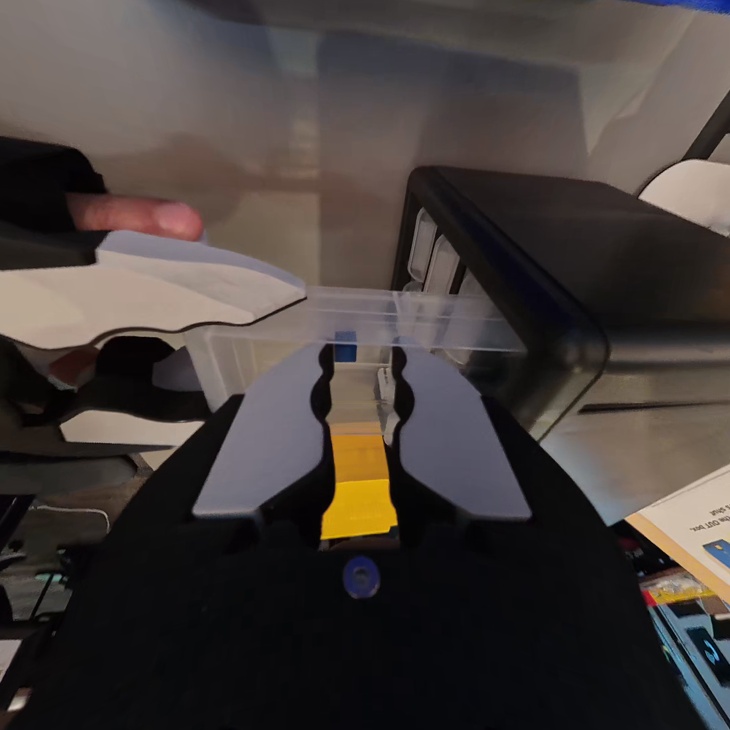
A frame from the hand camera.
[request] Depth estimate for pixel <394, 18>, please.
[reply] 0.183 m
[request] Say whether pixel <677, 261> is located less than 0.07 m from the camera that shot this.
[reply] nope
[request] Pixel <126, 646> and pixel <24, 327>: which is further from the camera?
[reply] pixel <24, 327>
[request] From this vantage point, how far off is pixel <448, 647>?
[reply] 0.042 m
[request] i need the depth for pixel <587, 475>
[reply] 0.154 m
